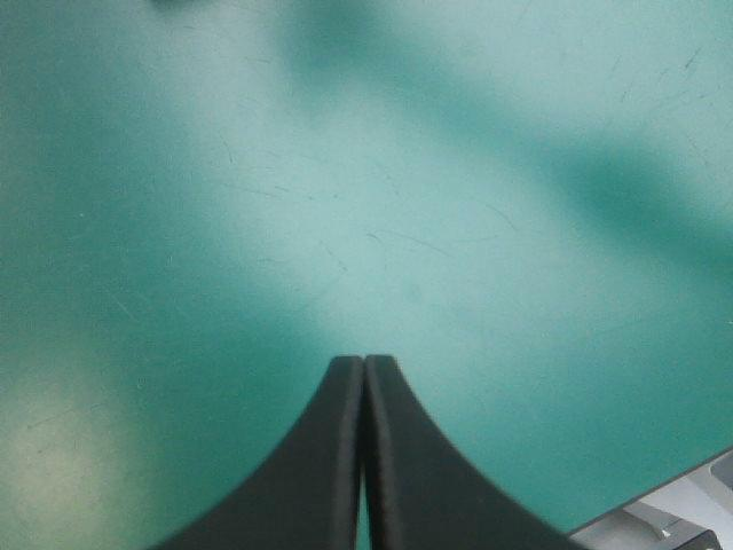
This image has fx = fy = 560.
Work out how far pixel (457, 56) is from the point at (364, 362). (Unit: centimeters)
Answer: about 27.7cm
Find the depth of the point at (364, 362). (Unit: centimeters)
Answer: about 11.2cm
I want to know how far pixel (667, 325) is from the camera. (Unit: centimeters)
Answer: about 34.2cm
What depth does the camera see pixel (402, 285) at in centimeters?
Answer: about 32.6cm
How far is pixel (252, 495) from where the picture was taken in centimeters?
Answer: about 6.9cm
What is the distance between the camera and pixel (465, 423) in centimeters?
Answer: about 32.1cm
What's the camera's distance to pixel (457, 56) in centimeters?
Answer: about 34.5cm
